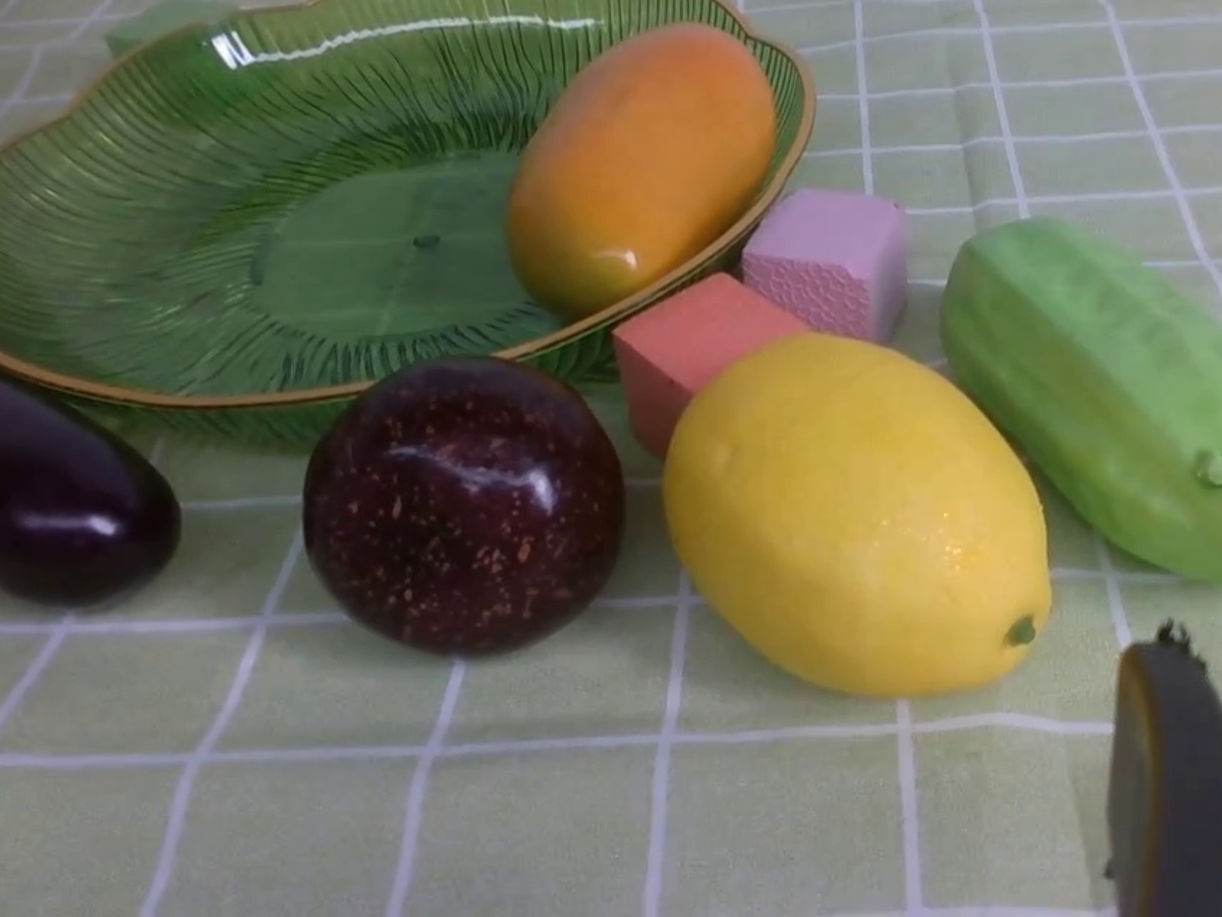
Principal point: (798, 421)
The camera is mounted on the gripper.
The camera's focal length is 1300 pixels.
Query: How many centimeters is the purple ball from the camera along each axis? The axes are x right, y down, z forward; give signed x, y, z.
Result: (-7.0, 1.6, 27.0)
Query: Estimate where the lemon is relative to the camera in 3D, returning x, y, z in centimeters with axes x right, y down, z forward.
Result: (1.2, 1.8, 25.4)
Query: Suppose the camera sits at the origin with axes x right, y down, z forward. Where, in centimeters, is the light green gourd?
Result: (7.3, -0.5, 28.9)
